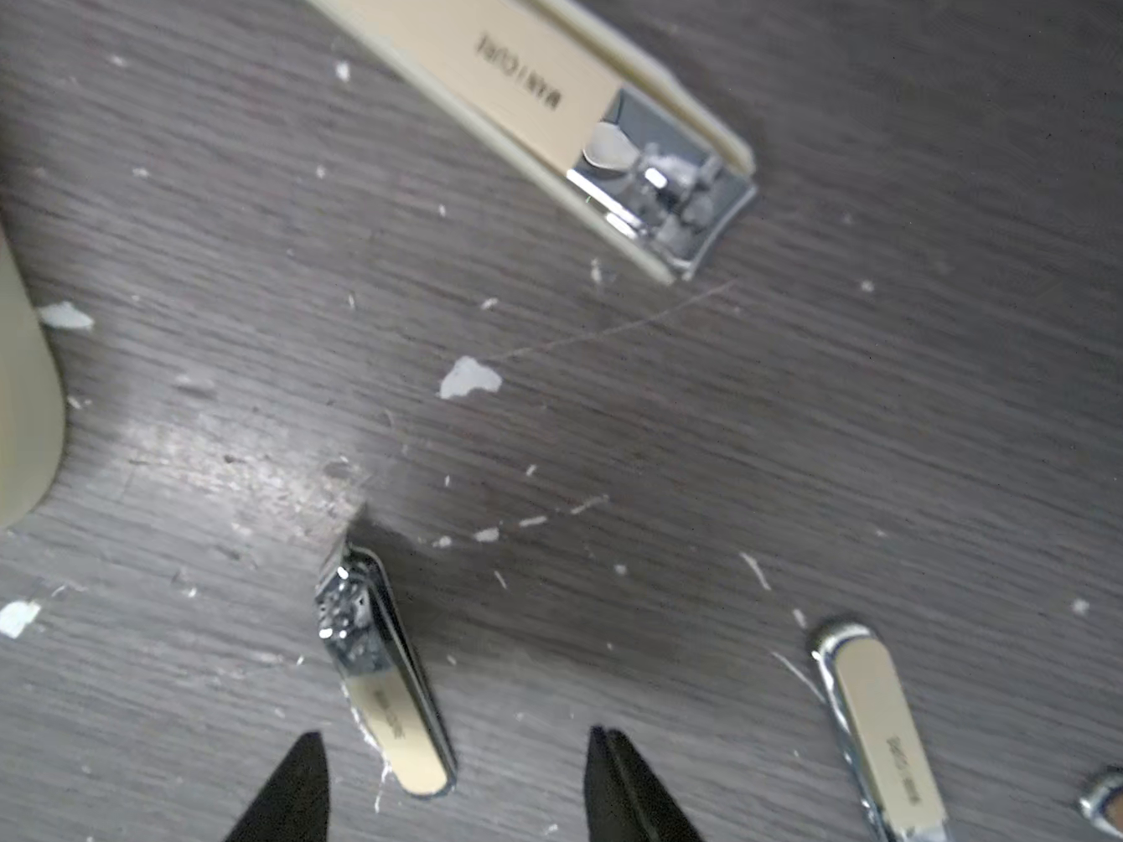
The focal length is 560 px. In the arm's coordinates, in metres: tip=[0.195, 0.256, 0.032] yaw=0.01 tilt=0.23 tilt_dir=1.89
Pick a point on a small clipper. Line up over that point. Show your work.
Small clipper: pixel (382, 677)
Spot straight below the gripper: (491, 671)
Gap right in the picture ≈ -0.022 m
Gap up in the picture ≈ -0.001 m
Picture right, in the arm's axes = (cos(yaw), sin(yaw)) = (cos(0.01), sin(0.01)) = (1.000, 0.010)
Picture up, in the arm's axes = (-sin(yaw), cos(yaw)) = (-0.010, 1.000)
Move = gap right × picture right + gap up × picture up = -0.022 × (1.000, 0.010) + (-0.001) × (-0.010, 1.000) = (-0.022, -0.001) m
Target = tip + move = (0.195, 0.256) + (-0.022, -0.001) = (0.173, 0.255) m
Length of the move = √((-0.022)² + (-0.001)²) = 0.022 m
Lined up before moving (within 0.02 m)? 0.022 ≥ 0.02, so no
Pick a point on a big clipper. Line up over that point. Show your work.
Big clipper: pixel (514, 92)
Spot straight below the gripper: (491, 671)
Gap right in the picture ≈ 0.003 m
Gap up in the picture ≈ 0.095 m
Picture right, in the arm's axes = (cos(yaw), sin(yaw)) = (cos(0.01), sin(0.01)) = (1.000, 0.010)
Picture up, in the arm's axes = (-sin(yaw), cos(yaw)) = (-0.010, 1.000)
Move = gap right × picture right + gap up × picture up = 0.003 × (1.000, 0.010) + 0.095 × (-0.010, 1.000) = (0.002, 0.095) m
Target = tip + move = (0.195, 0.256) + (0.002, 0.095) = (0.197, 0.351) m
Length of the move = √(0.002² + 0.095²) = 0.095 m
Lined up before moving (within 0.02 m)? 0.095 ≥ 0.02, so no
